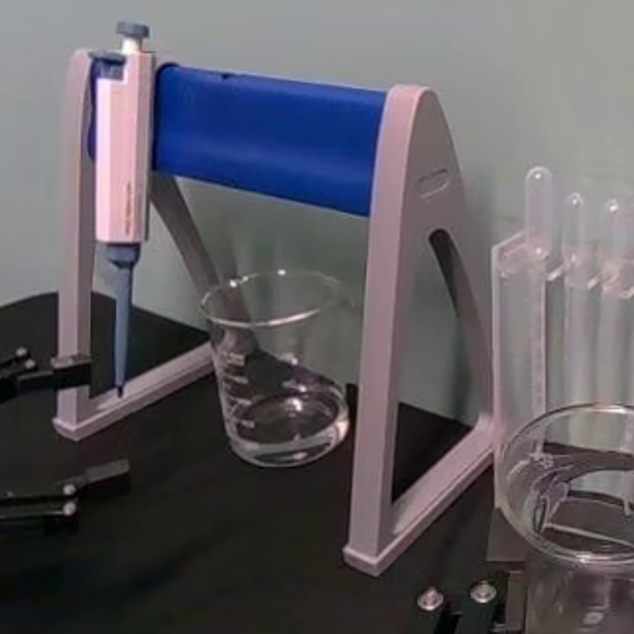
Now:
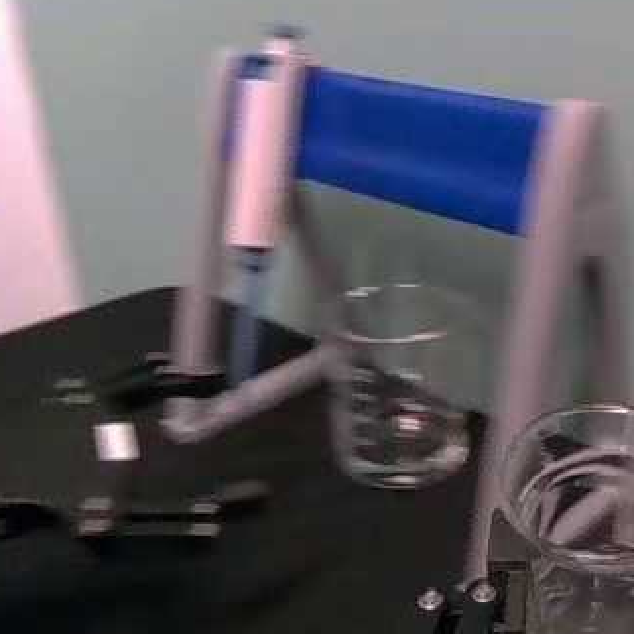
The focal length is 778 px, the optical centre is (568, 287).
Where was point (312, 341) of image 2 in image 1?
[205, 335]
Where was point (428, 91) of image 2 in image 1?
[276, 84]
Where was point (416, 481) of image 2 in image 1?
[303, 457]
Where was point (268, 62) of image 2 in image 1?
[118, 61]
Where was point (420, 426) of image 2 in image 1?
[301, 403]
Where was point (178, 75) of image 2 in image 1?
[43, 76]
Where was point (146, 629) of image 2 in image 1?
[30, 612]
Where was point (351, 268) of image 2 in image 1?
[233, 259]
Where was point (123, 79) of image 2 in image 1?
out of view
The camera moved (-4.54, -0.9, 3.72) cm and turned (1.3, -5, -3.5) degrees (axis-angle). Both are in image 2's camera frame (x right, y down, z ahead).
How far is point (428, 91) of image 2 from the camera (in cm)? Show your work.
In image 1: (276, 84)
Lens distortion: small
Corrected for the turn = (276, 84) rotated by (-1.3, 5, 3.5) degrees = (364, 93)
Parallax in x = 364 - 428 = -64 px
Pixels from centre = 364 - 568 = -204 px
Depth = (focal length · move right - pixels from centre · move ahead) / parallax = (778 · (-4.54) - (-204) · 3.72) / (-64) = (-3532.12 - (-758.88)) / (-64) = -2773.24 / (-64) = 43.3 cm
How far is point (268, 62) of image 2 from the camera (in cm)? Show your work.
In image 1: (118, 61)
Lens distortion: small
Corrected for the turn = (118, 61) rotated by (-1.3, 5, 3.5) degrees = (220, 66)
Parallax in x = 220 - 268 = -48 px
Pixels from centre = 220 - 568 = -348 px
Depth = (focal length · move right - pixels from centre · move ahead) / parallax = (778 · (-4.54) - (-348) · 3.72) / (-48) = (-3532.12 - (-1294.56)) / (-48) = -2237.56 / (-48) = 46.6 cm
